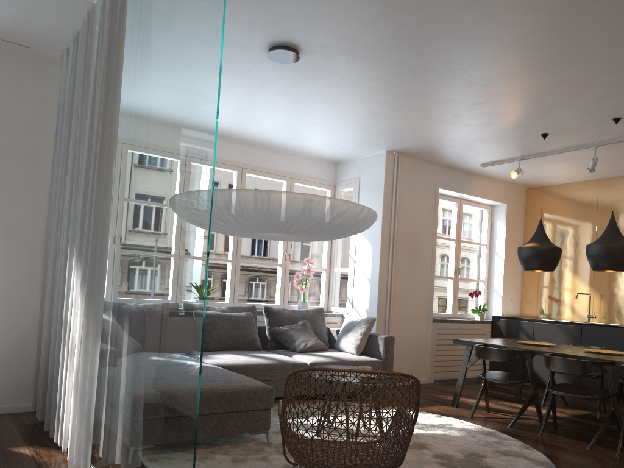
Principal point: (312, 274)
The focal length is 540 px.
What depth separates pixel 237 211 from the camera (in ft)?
10.7

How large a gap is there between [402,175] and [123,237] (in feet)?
14.3

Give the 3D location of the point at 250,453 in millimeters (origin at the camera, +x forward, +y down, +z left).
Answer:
(3457, 1149, 393)

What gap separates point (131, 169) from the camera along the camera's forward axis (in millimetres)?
2825

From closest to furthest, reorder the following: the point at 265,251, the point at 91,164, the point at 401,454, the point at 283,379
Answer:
1. the point at 401,454
2. the point at 91,164
3. the point at 283,379
4. the point at 265,251

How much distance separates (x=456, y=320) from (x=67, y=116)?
5.22 metres

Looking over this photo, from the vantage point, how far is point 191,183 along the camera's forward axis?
2.16 metres

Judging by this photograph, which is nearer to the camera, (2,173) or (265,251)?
(2,173)

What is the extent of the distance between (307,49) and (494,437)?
3.26 metres

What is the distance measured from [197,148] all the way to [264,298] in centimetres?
5302

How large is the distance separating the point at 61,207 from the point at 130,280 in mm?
1426

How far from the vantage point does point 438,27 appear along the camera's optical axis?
11.2ft

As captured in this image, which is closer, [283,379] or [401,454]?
[401,454]

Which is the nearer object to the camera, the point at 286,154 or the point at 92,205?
the point at 92,205

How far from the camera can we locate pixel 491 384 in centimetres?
707

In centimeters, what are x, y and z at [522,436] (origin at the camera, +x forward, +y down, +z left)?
(437, 131, -171)

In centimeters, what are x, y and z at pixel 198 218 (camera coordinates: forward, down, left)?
(207, -22, 43)

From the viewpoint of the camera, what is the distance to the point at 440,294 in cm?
5081

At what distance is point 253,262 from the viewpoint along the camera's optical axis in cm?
644

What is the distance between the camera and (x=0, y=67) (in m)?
4.08

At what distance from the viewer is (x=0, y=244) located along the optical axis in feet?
13.4

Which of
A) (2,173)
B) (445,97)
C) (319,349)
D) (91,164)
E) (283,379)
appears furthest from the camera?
(319,349)

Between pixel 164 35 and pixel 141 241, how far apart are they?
980 millimetres
